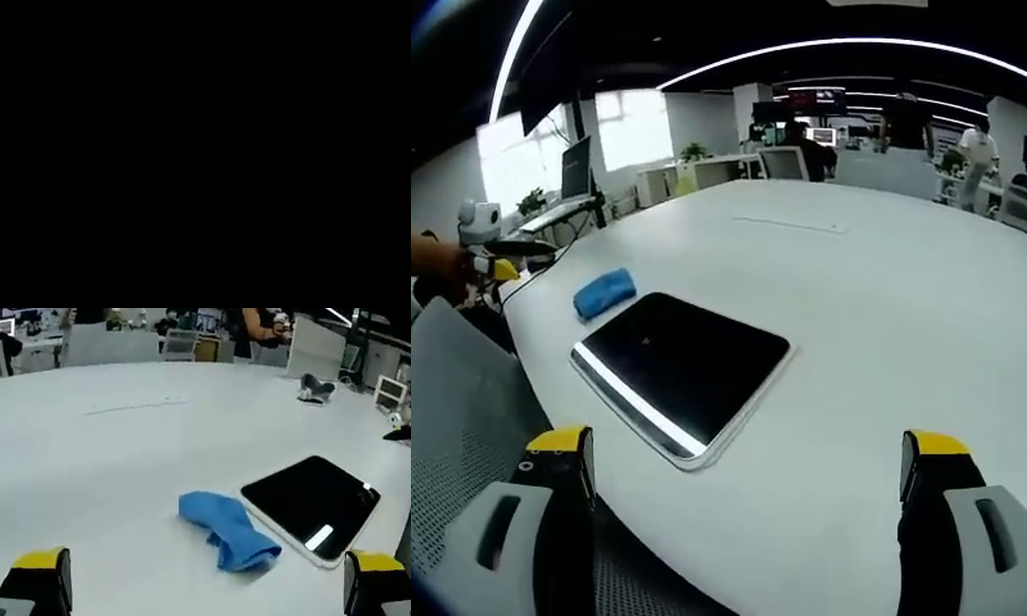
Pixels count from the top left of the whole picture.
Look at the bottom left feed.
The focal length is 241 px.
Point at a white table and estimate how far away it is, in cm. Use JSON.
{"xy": [59, 472], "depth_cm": 32.1}
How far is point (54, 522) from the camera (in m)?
0.240
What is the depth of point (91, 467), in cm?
34.3
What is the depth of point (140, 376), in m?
0.900
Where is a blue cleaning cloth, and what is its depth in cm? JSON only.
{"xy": [226, 528], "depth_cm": 24.3}
